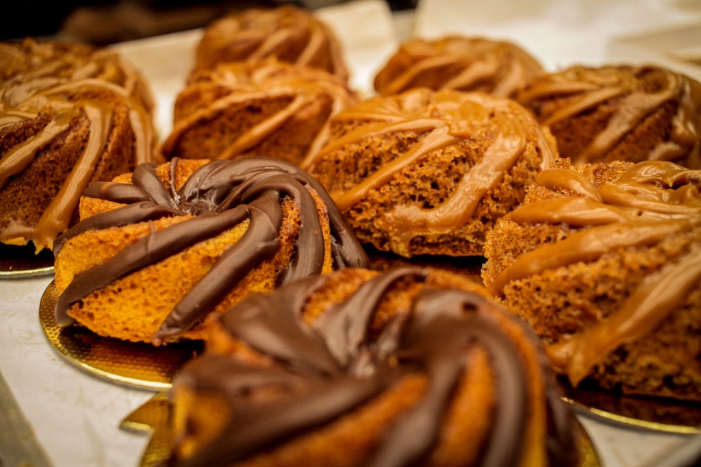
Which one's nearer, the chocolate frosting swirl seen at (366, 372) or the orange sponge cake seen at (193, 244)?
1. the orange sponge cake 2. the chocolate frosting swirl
2

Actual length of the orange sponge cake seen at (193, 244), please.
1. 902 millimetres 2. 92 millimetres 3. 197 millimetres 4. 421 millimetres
2

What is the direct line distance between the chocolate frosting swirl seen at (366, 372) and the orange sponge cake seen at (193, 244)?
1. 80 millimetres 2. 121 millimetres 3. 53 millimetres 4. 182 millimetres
1

